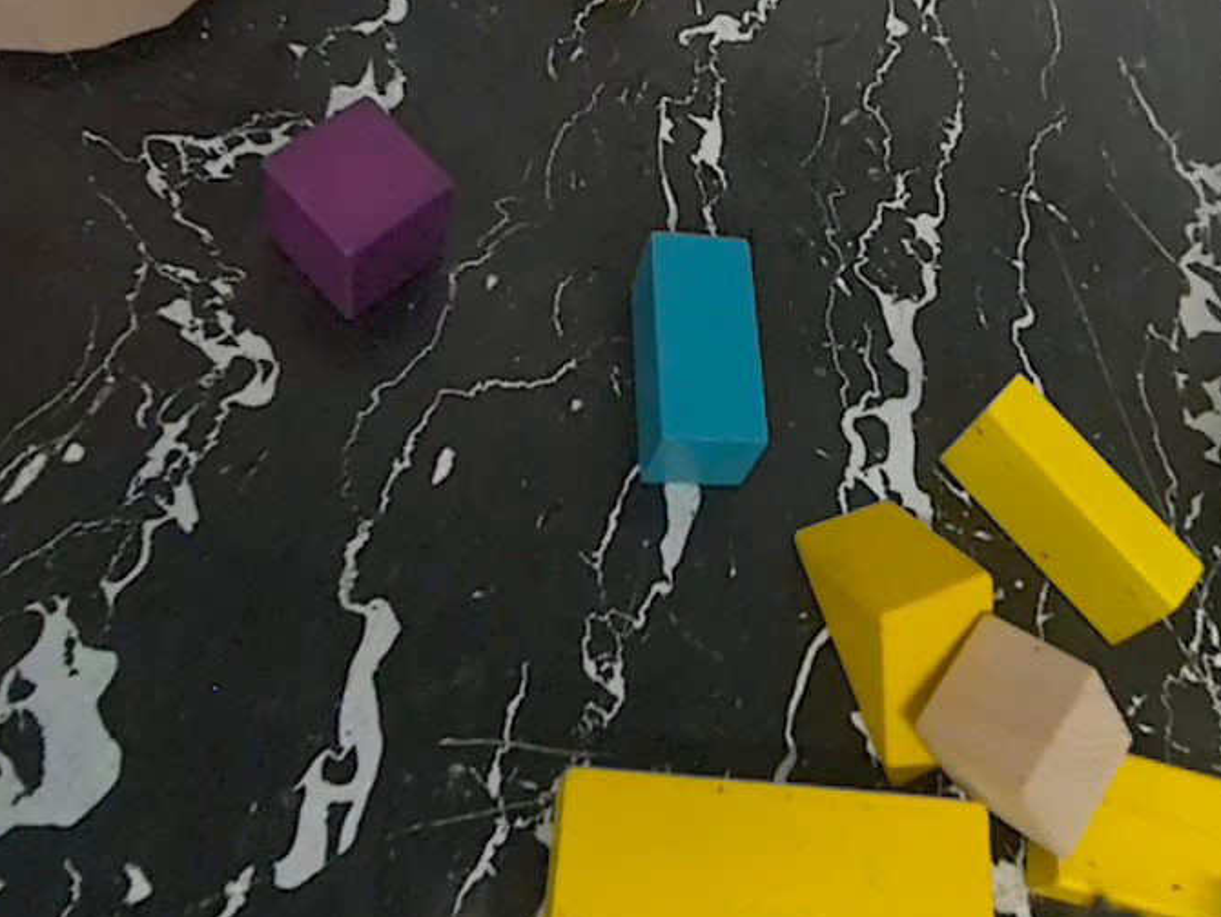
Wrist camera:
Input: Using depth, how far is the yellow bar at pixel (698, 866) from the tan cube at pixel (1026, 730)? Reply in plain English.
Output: The distance separating the yellow bar at pixel (698, 866) and the tan cube at pixel (1026, 730) is roughly 70 millimeters.
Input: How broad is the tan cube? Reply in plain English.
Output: The tan cube is roughly 39 millimeters across.
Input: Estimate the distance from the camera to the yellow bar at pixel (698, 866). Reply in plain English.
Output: The distance from the camera to the yellow bar at pixel (698, 866) is 238 millimeters.
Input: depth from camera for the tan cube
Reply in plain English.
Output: The depth of the tan cube is 247 millimeters.
